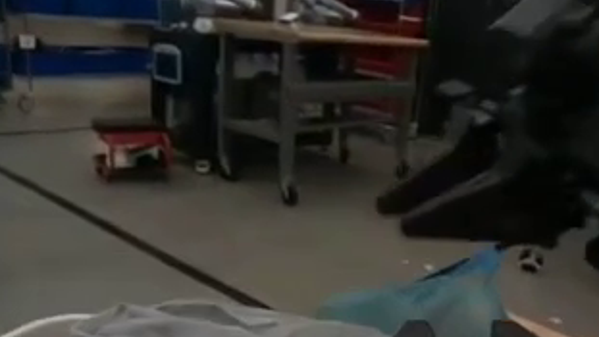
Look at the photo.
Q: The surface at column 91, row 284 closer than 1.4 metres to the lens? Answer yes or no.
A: No
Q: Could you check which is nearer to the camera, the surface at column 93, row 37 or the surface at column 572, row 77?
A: Comparing the surface at column 93, row 37 and the surface at column 572, row 77, the smaller distance from the camera belongs to the surface at column 572, row 77.
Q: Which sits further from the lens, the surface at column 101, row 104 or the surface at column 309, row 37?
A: Comparing the surface at column 309, row 37 with the surface at column 101, row 104, the object at greater depth is the surface at column 101, row 104.
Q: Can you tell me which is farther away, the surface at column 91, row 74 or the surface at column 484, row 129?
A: Of the surface at column 91, row 74 and the surface at column 484, row 129, the one sitting further away is the surface at column 91, row 74.
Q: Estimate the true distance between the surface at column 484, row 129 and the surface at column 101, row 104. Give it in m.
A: From the surface at column 484, row 129 to the surface at column 101, row 104 it is 5.52 metres.
